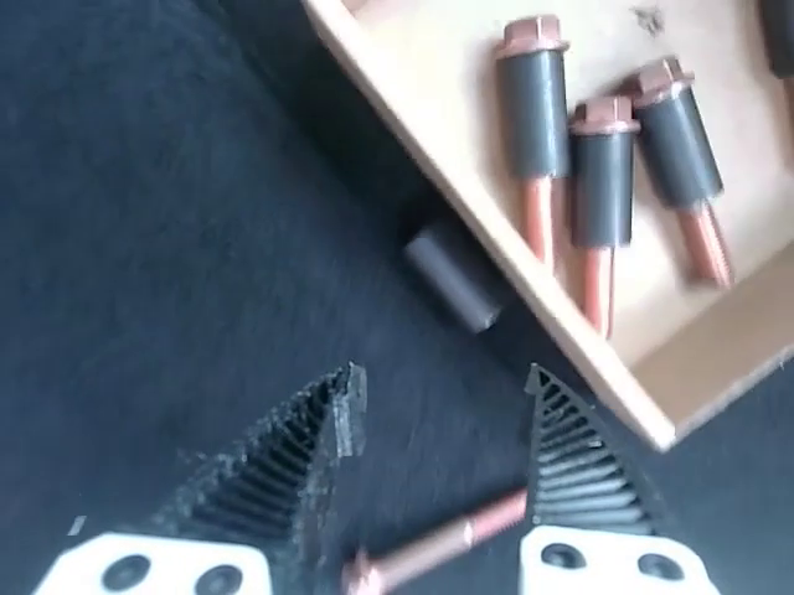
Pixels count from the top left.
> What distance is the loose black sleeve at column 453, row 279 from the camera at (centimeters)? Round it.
Around 18 cm
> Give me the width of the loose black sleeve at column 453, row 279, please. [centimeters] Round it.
Around 2 cm
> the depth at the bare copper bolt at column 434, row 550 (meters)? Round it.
Around 0.20 m
